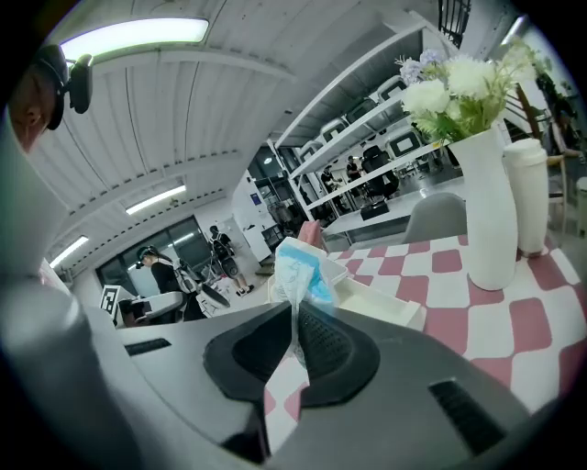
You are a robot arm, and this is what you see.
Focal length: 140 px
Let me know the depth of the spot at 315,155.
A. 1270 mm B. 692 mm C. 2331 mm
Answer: A.
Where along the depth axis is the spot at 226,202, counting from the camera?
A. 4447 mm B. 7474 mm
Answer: A.
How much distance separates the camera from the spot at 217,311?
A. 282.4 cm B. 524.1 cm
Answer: A.
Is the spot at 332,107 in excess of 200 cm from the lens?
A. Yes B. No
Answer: B.
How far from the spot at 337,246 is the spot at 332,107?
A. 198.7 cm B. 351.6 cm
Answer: A.
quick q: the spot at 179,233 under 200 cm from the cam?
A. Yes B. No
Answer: B.
